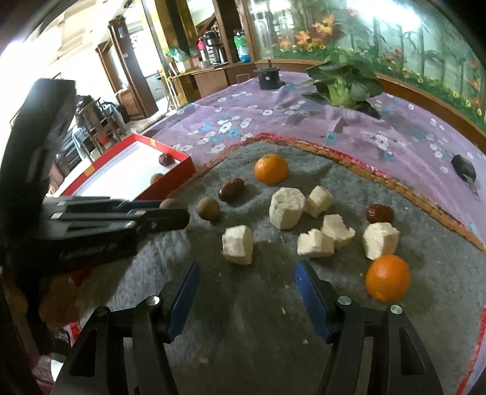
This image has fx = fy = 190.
Reading the photo left to right like a line of English text, do you come to the green leafy plant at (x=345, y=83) before or after the photo's centre?

after

To get the green leafy plant more centred, should the arm rotate the camera a bit right?

yes

If this scene were split into depth-ordered layers for compositing, would the layer for the pale hexagonal chunk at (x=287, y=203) sit above the layer for the green leafy plant?

yes

If you convert top-origin pixel y to y-up coordinates using y' = height - y, which has the larger y', the green leafy plant or the pale hexagonal chunk?

the green leafy plant

